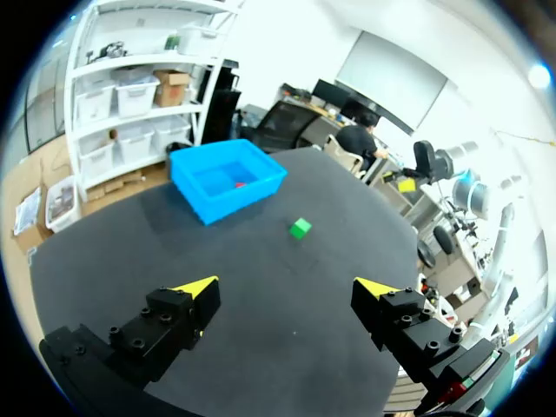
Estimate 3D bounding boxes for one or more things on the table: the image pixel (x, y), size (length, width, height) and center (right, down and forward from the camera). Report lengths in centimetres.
green cube: [301, 227]; [3.1, 2.9, 2.8]; [4.7, 4.7, 39.9] cm

